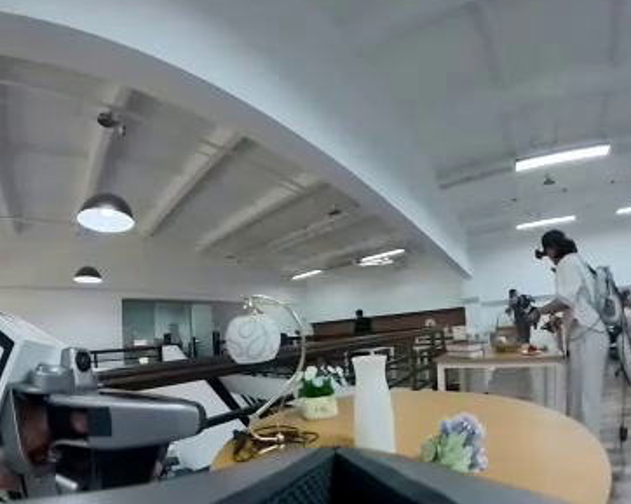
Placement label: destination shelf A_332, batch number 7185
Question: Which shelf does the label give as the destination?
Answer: Shelf A_332

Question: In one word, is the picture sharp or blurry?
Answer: Blurry

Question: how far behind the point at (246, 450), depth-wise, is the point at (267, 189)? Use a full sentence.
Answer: The range offset of the point at (267, 189) beyond the point at (246, 450) is 13.1 feet.

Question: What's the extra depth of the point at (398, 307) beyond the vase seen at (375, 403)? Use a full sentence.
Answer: Along the optical axis, the point at (398, 307) is offset behind the vase seen at (375, 403) by 17.9 feet.

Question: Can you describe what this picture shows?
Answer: A large indoor space with a high white ceiling, where a round wooden table holds a lamp, a white vase and flowers, and a person wearing a backpack stands at another table behind it.

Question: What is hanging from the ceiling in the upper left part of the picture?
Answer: A dome-shaped pendant lamp

